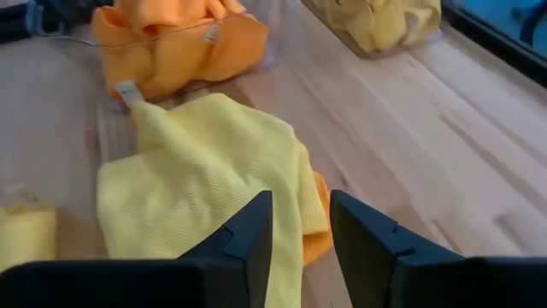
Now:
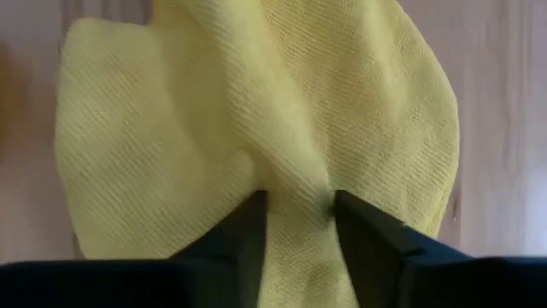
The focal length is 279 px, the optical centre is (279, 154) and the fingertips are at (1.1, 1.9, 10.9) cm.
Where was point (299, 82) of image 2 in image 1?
[212, 149]
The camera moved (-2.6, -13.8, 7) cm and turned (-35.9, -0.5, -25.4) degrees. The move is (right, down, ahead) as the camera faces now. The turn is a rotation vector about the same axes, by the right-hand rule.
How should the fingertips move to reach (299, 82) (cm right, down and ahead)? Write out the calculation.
In image 1: (212, 149)
Lens distortion: small
Without the rotation = (212, 149) rotated by (35.9, 0.5, 25.4) degrees = (254, -90)
Shift in y = -90 - 82 = -172 px
Pixels from centre = -90 - 154 = -244 px
Depth = (focal length * move down - pixels from centre * move ahead) / shift = (279 * (-13.8) - (-244) * 7) / (-172) = (-3850.2 - (-1708)) / (-172) = -2142.2 / (-172) = 12.5 cm
Right of the camera = (x - centre x) * depth / focal length = (299 - 279) * 12.5 / 279 = 0.9 cm
Down from the camera = (y - centre y) * depth / focal length = (82 - 154) * 12.5 / 279 = -3.2 cm
From the fingertips = (right, down, depth) - fingertips = (0.9, -3.2, 12.5) - (1.1, 1.9, 10.9) = (-0.2, -5.1, 1.6) cm
Is that point where the fingertips would close? no
